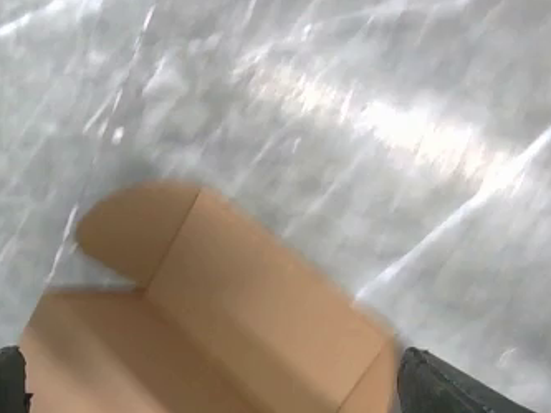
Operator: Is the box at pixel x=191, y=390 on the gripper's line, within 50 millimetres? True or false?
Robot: False.
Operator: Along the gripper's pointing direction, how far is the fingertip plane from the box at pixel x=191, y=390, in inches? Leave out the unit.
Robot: 1.9
